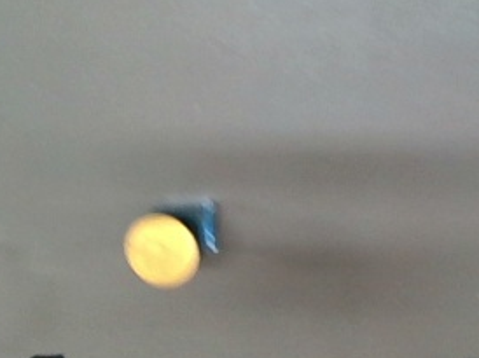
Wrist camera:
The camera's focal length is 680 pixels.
1. Sharing only one half of the picture, left or right, which half would mostly leave out the yellow button at (159, 243)?
[1] left
[2] right
2
2. Rotating the image by a half turn, which half holds the yellow button at (159, 243), right or left?
[1] left
[2] right
2
